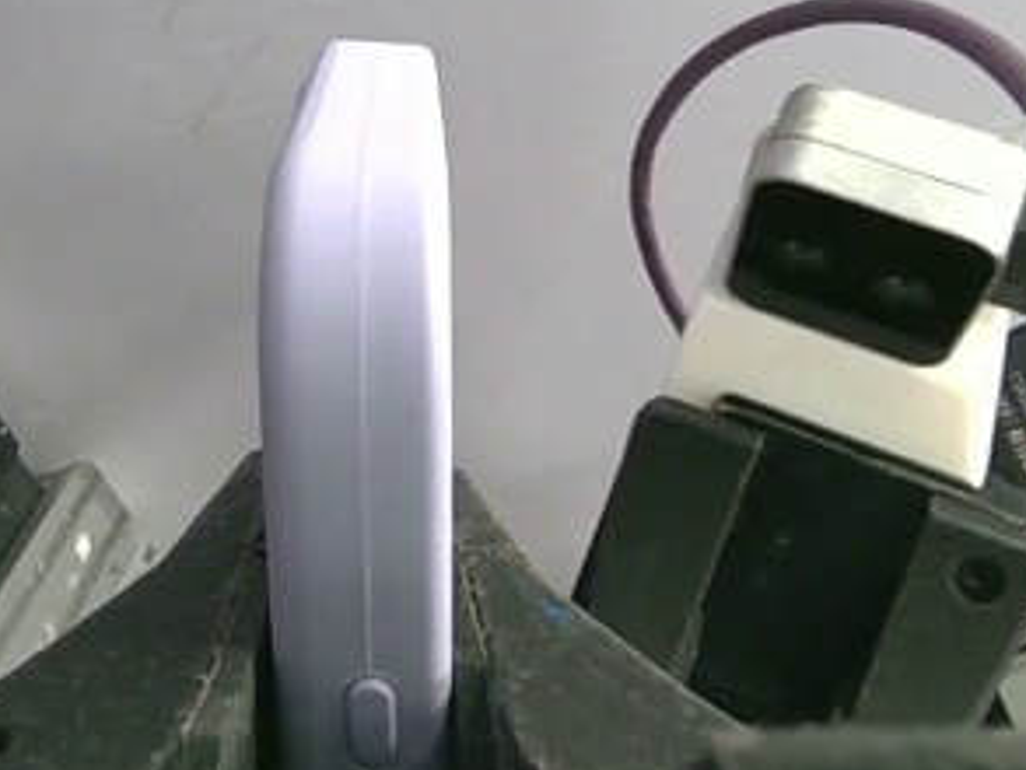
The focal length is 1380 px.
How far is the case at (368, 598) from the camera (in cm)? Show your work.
Physical span ≈ 1.2 cm
Opposite edges: (271, 598), (453, 598)
Span in the image = 453 - 271 = 182 px
Depth = focal length * physical span / span in the image = 1380 * 1.2 / 182 = 9.1 cm
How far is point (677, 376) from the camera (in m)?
0.257
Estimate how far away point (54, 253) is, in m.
0.731
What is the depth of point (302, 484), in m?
0.092
